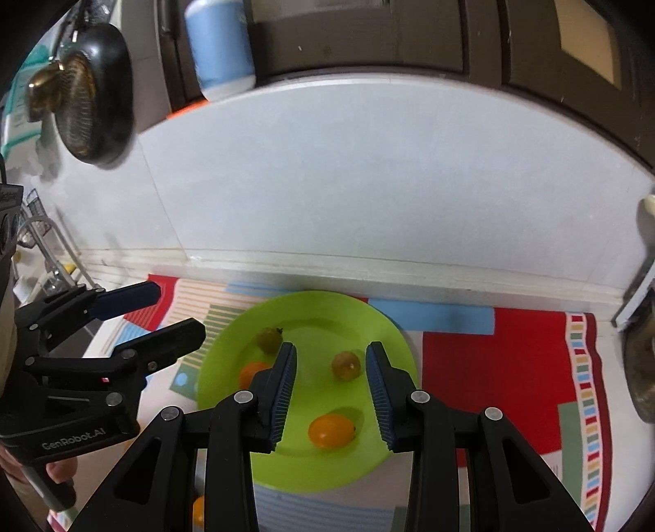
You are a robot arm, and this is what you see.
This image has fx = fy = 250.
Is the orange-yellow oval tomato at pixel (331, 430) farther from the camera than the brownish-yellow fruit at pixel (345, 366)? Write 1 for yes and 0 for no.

0

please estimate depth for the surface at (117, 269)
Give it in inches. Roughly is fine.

about 16 in

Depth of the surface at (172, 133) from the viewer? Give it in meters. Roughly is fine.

about 0.21 m

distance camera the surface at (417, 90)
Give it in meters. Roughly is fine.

about 0.15 m

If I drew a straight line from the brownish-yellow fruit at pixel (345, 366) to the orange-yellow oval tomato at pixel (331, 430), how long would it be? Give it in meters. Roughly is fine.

about 0.06 m

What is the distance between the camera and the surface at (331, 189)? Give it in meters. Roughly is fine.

about 0.23 m

